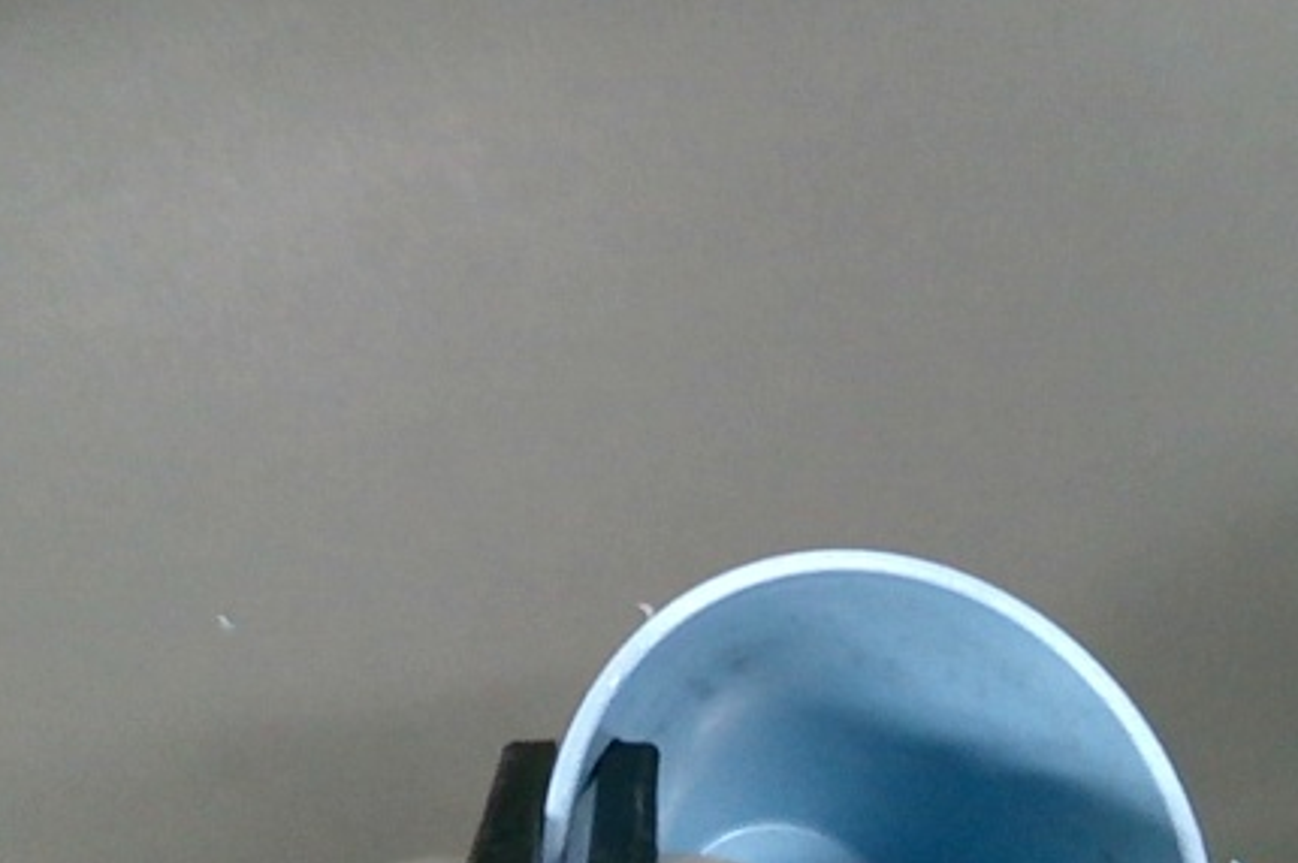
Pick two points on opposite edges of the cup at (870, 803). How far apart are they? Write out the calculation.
True size: about 8.3 cm
Endpoints: (549, 793), (1192, 815)
Apparent size = sqrt((1192 - 549)^2 + (815 - 793)^2) = 643 px
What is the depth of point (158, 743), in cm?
50.7
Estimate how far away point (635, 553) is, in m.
0.46
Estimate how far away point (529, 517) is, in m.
0.47
